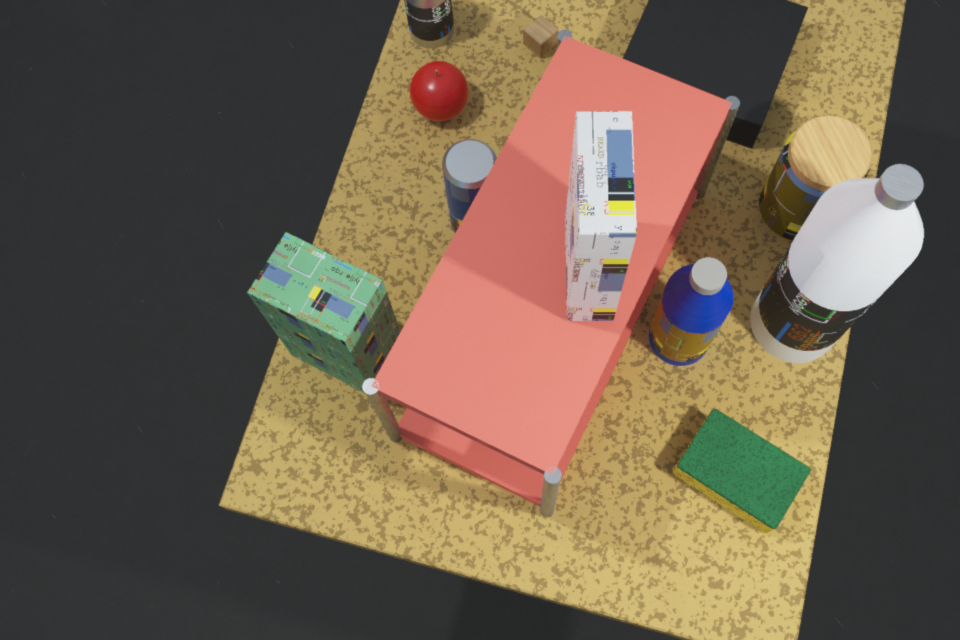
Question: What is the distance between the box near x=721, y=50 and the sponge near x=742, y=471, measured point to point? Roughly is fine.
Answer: About 45cm apart.

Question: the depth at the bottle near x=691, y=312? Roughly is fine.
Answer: Close to 90cm.

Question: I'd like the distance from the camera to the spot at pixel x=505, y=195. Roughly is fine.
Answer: Around 89cm.

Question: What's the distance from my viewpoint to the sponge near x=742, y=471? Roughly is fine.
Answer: The depth is 95cm.

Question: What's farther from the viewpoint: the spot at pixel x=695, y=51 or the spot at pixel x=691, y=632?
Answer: Farther: the spot at pixel x=695, y=51

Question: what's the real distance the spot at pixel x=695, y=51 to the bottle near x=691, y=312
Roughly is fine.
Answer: 34cm

